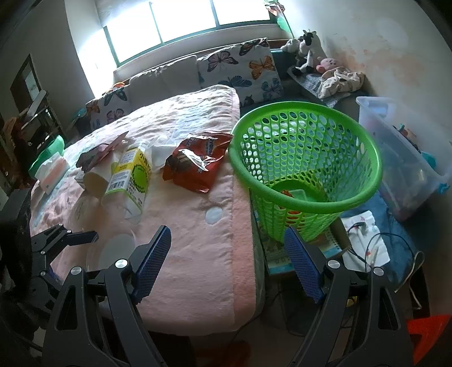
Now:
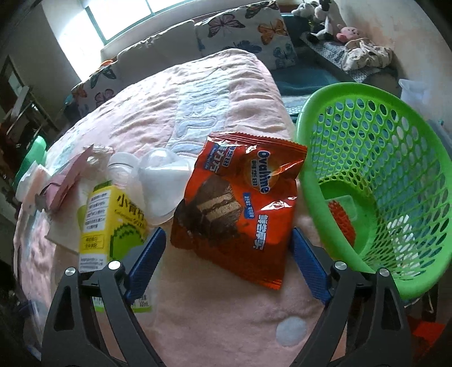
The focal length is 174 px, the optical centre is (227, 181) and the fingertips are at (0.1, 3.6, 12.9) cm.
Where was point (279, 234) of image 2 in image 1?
[210, 167]
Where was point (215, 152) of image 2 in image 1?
[190, 138]
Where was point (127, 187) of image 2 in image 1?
[144, 151]
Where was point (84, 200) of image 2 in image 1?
[116, 159]
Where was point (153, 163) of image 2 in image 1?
[159, 142]
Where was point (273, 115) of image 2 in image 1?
[227, 125]
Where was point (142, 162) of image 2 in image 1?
[153, 143]
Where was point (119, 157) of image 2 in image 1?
[141, 140]
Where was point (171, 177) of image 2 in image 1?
[167, 149]
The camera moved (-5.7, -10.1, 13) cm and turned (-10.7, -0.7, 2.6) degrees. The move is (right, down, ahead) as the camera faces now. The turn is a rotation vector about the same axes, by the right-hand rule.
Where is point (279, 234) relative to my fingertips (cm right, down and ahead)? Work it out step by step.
Match in image 1: (210, 167)
Lens distortion: small
Corrected for the turn = (210, 167) rotated by (10.7, 0.7, -2.6) degrees = (210, 134)
Parallax in y = 134 − 234 = -100 px
Pixels from centre = 134 − 181 = -47 px
Depth = (focal length × move down − pixels from centre × move ahead) ÷ parallax = (174 × (-10.1) − (-47) × 13) ÷ (-100) = (-1757.4 − (-611)) ÷ (-100) = -1146.4 ÷ (-100) = 11.5 cm
Right of the camera ≈ 3.6 cm
Down from the camera ≈ 3.7 cm
Offset = (right, down, depth) − fingertips = (3.6, 3.7, 11.5) − (0.1, 3.6, 12.9) = (3.5, 0.1, -1.4) cm
Between the fingers? maybe
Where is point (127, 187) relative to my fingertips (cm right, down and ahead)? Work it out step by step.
Match in image 1: (144, 151)
Lens distortion: too large to triangulate
Depth by eye ≈ 13.6 cm
Right of the camera ≈ -8.9 cm
Down from the camera ≈ 0.5 cm
Offset = (right, down, depth) − fingertips = (-8.9, 0.5, 13.6) − (0.1, 3.6, 12.9) = (-9.0, -3.1, 0.7) cm
Between the fingers? no
